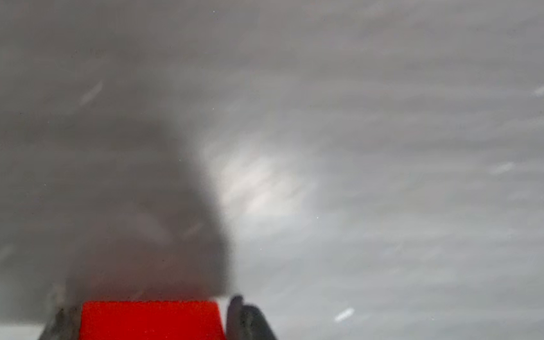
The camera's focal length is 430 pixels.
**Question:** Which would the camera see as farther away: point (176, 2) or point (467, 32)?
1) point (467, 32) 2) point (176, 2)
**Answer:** 1)

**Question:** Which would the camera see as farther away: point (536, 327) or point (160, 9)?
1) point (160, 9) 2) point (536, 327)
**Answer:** 2)

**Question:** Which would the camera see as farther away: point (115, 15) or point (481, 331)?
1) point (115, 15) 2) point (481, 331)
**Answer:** 2)

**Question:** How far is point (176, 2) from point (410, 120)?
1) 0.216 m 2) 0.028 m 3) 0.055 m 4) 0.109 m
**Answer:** 3)

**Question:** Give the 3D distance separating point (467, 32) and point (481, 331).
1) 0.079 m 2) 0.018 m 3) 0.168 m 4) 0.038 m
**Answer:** 1)

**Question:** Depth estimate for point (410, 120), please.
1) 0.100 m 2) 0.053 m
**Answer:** 1)

